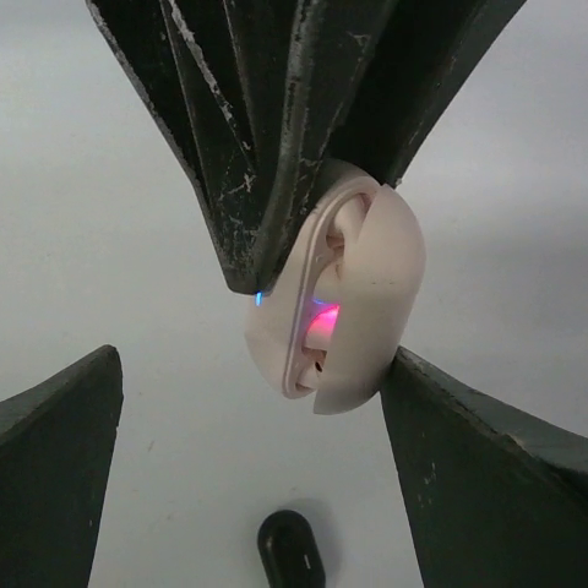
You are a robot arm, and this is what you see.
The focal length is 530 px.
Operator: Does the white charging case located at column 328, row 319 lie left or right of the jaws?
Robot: Right
